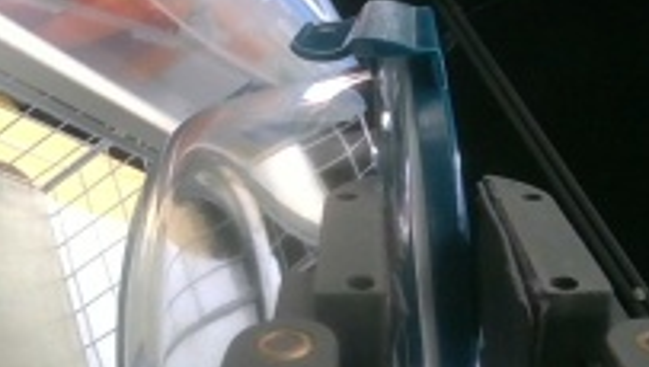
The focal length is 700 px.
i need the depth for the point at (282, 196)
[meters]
0.168 meters.
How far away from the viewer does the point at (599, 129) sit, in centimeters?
124.3 centimeters.
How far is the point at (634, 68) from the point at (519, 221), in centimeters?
126.9 centimeters.
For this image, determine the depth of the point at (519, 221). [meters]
0.090 meters.
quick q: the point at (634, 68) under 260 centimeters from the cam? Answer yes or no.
Yes.
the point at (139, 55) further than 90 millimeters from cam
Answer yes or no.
Yes.
